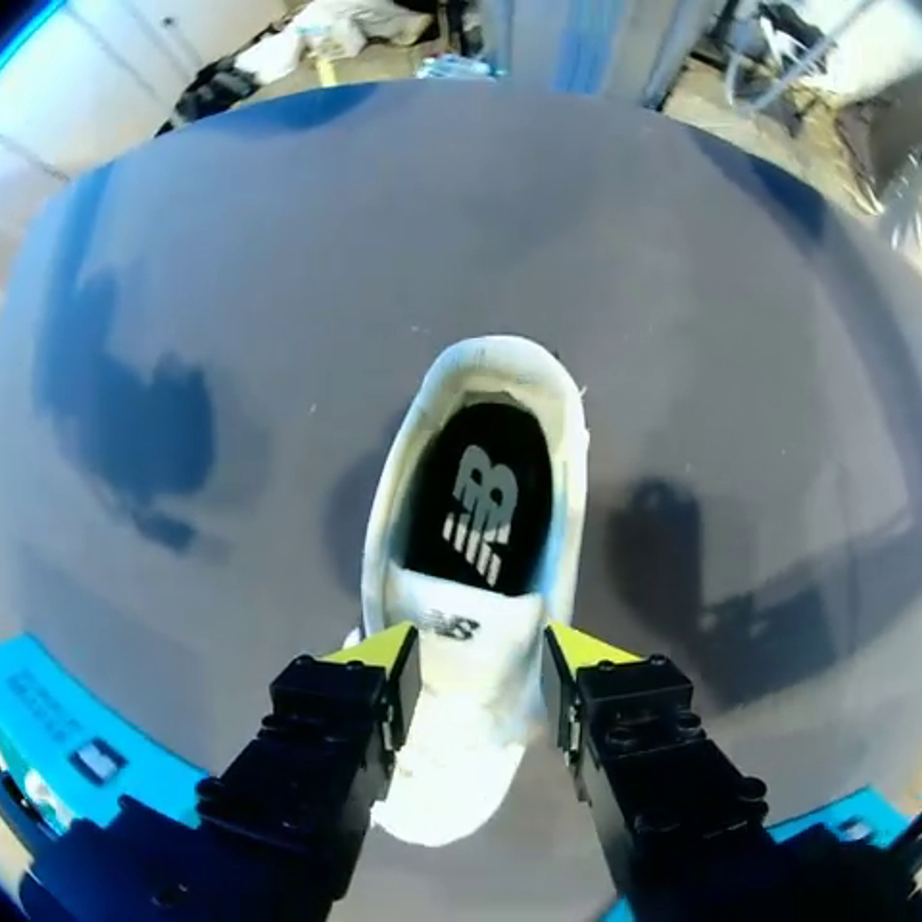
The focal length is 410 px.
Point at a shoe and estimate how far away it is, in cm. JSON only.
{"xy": [471, 556], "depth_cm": 18.2}
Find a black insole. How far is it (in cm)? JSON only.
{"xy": [483, 494], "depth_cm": 17.9}
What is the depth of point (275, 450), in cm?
22.4
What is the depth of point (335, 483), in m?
0.224
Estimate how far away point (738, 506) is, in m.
0.219
